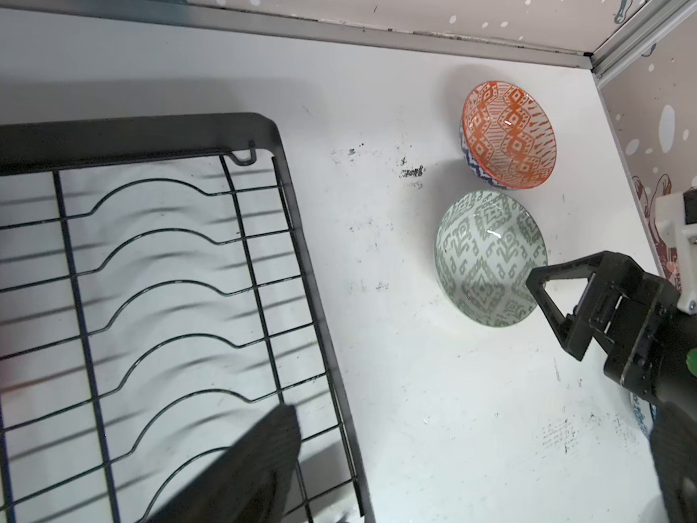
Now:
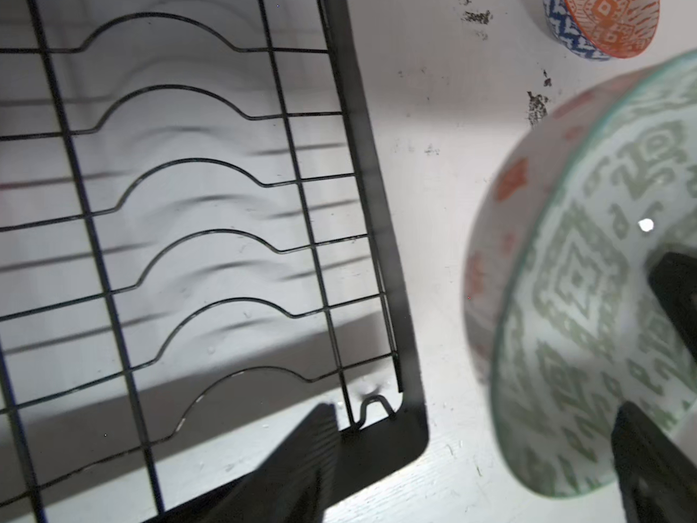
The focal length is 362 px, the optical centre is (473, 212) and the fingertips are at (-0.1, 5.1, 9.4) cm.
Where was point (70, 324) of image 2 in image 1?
[73, 496]
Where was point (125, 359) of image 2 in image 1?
[117, 522]
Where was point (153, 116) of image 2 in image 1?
[151, 305]
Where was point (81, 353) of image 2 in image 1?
[79, 522]
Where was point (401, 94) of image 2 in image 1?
[352, 246]
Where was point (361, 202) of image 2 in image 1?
[319, 344]
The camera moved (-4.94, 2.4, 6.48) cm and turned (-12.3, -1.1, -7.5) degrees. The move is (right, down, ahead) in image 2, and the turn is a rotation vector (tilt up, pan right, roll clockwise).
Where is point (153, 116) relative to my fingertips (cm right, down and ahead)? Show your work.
In image 1: (151, 305)
Lens distortion: small, but non-square pixels can throw off triangulation
Depth ≈ 18.6 cm
Right of the camera ≈ -16.4 cm
Down from the camera ≈ -4.6 cm
Offset = (right, down, depth) - fingertips = (-16.4, -4.6, 18.6) - (-0.1, 5.1, 9.4) = (-16.3, -9.7, 9.2) cm
Between the fingers? no
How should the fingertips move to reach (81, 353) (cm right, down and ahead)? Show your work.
In image 1: (79, 522)
Lens distortion: small
With the camera's turn undone = (79, 522) rotated by (12.3, 1.1, 7.5) degrees = (114, 360)
Parallax in x = 114 - 81 = 33 px
Pixels from centre = 114 - 473 = -359 px
Depth = (focal length * move right - pixels from centre * move ahead) / parallax = (362 * (-4.94) - (-359) * 6.48) / 33 = (-1788.28 - (-2326.32)) / 33 = 538.04 / 33 = 16.3 cm
Right of the camera ≈ -17.7 cm
Down from the camera ≈ 6.0 cm
Offset = (right, down, depth) - fingertips = (-17.7, 6.0, 16.3) - (-0.1, 5.1, 9.4) = (-17.6, 0.9, 6.9) cm
Between the fingers? no
